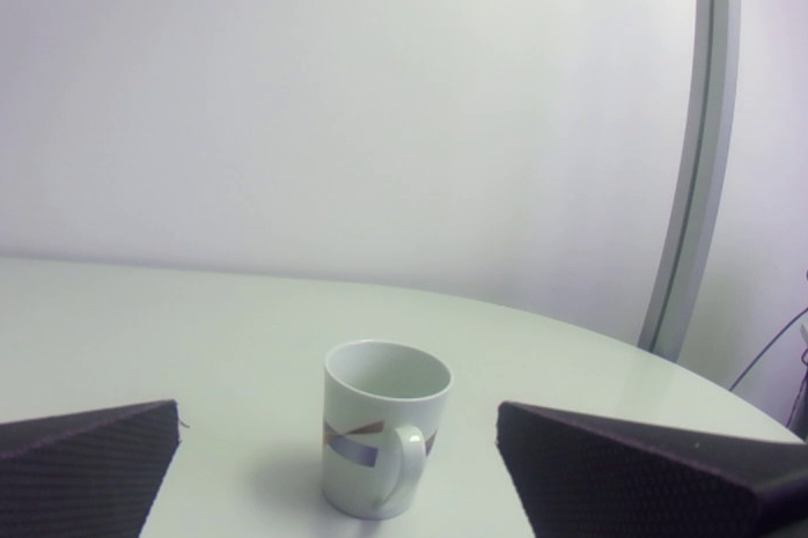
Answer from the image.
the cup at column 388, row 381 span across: 68 mm
